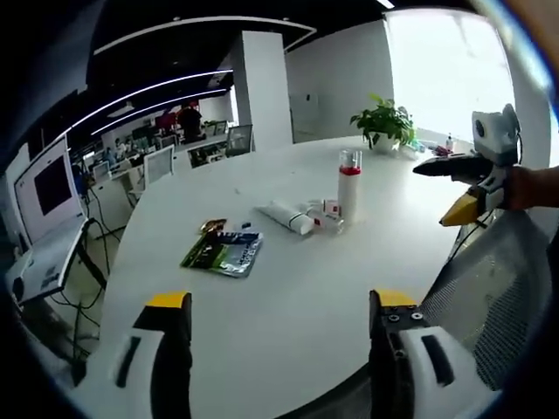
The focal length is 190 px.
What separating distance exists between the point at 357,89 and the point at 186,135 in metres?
3.467

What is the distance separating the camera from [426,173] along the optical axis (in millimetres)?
227

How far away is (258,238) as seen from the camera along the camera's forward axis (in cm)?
38.1

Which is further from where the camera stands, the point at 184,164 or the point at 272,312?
the point at 184,164

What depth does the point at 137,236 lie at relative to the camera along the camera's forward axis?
42.7 centimetres

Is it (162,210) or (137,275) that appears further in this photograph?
(162,210)

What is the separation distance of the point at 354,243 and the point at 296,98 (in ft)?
12.478

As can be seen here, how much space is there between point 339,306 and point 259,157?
93.2 cm

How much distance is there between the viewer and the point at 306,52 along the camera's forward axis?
2.744 metres

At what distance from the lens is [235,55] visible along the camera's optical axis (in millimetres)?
2372

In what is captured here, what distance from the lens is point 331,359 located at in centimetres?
16.3

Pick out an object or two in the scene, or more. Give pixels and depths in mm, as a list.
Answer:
- upright pump bottle [348,185]: 350 mm
- potted plant [383,123]: 824 mm
- white worktop [288,288]: 271 mm
- flat green sachet [222,251]: 352 mm
- white tube [286,216]: 408 mm

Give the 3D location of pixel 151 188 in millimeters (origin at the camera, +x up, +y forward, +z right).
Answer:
(113, 824, -723)

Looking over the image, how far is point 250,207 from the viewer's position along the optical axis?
0.512 metres

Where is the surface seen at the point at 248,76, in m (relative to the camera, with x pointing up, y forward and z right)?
(2.136, 2.358, -0.550)

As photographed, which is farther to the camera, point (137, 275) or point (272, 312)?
point (137, 275)

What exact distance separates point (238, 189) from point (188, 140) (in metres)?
3.113

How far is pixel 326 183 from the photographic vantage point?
60.7 centimetres
